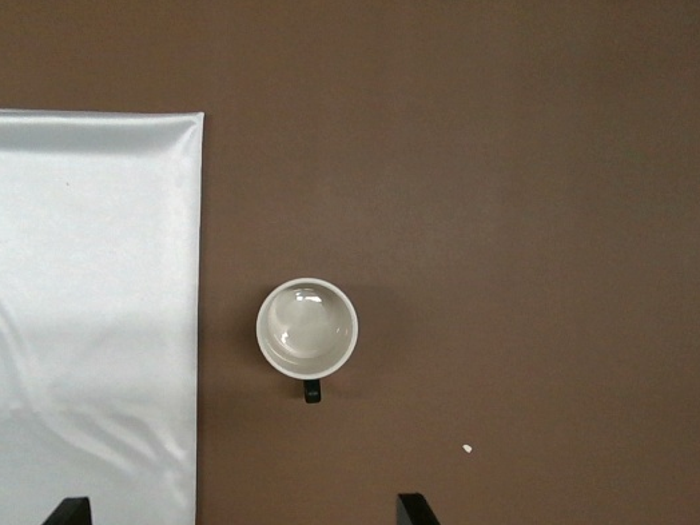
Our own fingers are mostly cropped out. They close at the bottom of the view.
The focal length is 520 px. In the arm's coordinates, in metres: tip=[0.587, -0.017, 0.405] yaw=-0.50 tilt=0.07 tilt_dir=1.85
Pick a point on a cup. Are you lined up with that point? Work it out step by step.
Cup: pixel (307, 326)
Spot straight below the gripper: (285, 345)
Error right in the image ≈ 0.025 m
Error up in the image ≈ 0.021 m
Image right, in the arm's axes = (cos(yaw), sin(yaw)) = (cos(-0.50), sin(-0.50)) = (0.878, -0.479)
Image up, in the arm's axes = (-sin(yaw), cos(yaw)) = (0.479, 0.878)
Move = error right × image right + error up × image up = 0.025 × (0.878, -0.479) + 0.021 × (0.479, 0.878) = (0.032, 0.006) m
New position = tip + move = (0.587, -0.017) + (0.032, 0.006) = (0.619, -0.011) m
Length of the move = √(0.032² + 0.006²) = 0.033 m
Lined up (within 0.02 m)? 0.033 ≥ 0.02, so no
